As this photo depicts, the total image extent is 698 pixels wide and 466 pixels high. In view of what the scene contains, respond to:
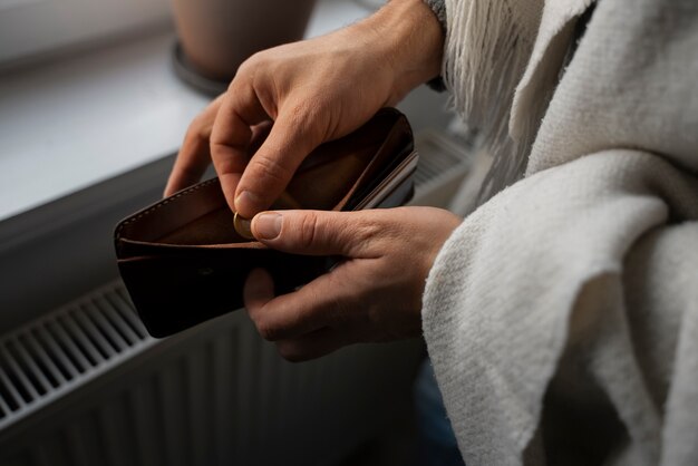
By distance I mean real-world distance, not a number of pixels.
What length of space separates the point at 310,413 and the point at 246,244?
476 millimetres

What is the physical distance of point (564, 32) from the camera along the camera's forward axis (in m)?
0.43

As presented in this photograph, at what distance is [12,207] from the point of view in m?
0.50

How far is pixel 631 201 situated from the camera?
0.35m

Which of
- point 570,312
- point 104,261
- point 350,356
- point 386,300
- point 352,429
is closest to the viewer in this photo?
point 570,312

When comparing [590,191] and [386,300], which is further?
[386,300]

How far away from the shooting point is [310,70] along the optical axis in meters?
0.48

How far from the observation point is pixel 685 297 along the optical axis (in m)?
0.33

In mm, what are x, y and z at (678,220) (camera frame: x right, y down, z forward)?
(212, -8, 393)

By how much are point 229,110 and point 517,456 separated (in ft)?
1.10

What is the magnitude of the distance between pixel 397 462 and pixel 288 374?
0.45 metres

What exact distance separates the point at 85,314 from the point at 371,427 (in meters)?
0.61

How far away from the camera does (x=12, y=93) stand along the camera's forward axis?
2.01ft

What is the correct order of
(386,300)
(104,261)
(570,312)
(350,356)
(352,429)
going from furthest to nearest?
(352,429) → (350,356) → (104,261) → (386,300) → (570,312)

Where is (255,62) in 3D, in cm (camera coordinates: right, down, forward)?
(-7, -14, 49)

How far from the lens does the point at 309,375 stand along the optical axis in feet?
2.54

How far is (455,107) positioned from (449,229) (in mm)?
170

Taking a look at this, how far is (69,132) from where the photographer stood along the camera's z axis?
0.58 meters

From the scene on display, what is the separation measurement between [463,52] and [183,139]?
10.6 inches

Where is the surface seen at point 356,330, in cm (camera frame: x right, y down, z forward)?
(1, 8, 48)

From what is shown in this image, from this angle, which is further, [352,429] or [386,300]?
[352,429]

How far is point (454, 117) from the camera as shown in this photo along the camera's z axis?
931mm
